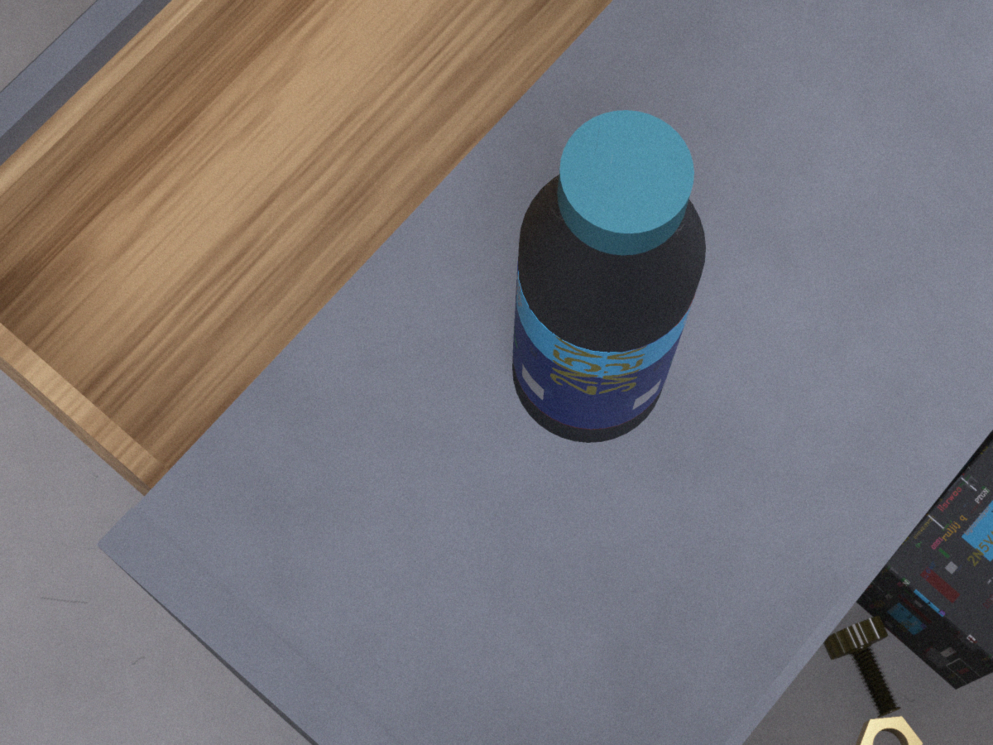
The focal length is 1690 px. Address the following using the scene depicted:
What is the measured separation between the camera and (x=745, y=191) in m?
0.534

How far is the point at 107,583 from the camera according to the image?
808 millimetres

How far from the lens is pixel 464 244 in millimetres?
527

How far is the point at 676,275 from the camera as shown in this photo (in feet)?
1.325

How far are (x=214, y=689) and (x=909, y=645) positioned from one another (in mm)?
327

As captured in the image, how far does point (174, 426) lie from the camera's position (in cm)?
60.8

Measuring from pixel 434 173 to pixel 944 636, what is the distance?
314 millimetres

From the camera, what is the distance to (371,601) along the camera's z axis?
49.3 cm

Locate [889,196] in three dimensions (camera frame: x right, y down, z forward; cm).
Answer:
(12.4, -5.5, 53.4)

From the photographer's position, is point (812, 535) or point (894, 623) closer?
point (812, 535)

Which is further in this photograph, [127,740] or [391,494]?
[127,740]

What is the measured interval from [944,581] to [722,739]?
284 millimetres

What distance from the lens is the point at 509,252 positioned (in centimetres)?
52.7

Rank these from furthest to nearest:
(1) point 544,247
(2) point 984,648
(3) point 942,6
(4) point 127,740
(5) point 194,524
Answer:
(4) point 127,740 > (2) point 984,648 > (3) point 942,6 > (5) point 194,524 > (1) point 544,247

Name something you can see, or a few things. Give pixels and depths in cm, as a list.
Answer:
- bottle [606, 277]: 39.6 cm

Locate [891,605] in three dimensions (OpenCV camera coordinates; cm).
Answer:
(18.0, 10.6, 77.1)

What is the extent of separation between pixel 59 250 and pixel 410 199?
0.131 meters

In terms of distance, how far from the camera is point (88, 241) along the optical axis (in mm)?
630
